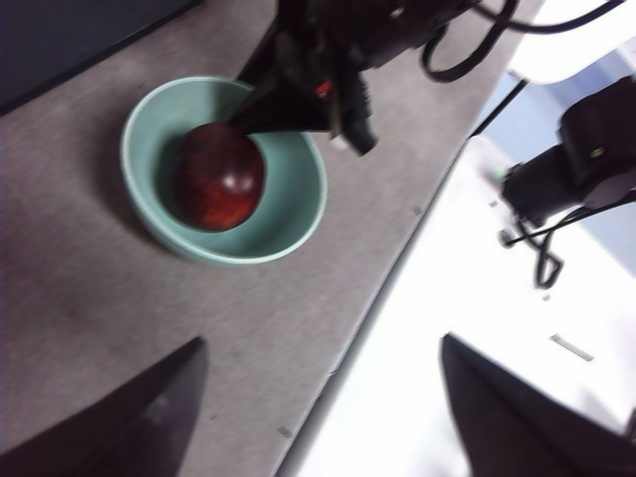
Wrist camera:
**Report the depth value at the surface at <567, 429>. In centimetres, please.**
7.5 cm

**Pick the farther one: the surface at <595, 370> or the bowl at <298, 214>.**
the surface at <595, 370>

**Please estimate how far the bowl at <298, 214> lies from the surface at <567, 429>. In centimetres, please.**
23.0 cm

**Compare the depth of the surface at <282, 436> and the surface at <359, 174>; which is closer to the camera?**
the surface at <282, 436>

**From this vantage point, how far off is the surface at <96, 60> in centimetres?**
30.3 cm

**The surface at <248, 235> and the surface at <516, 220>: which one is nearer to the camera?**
the surface at <248, 235>

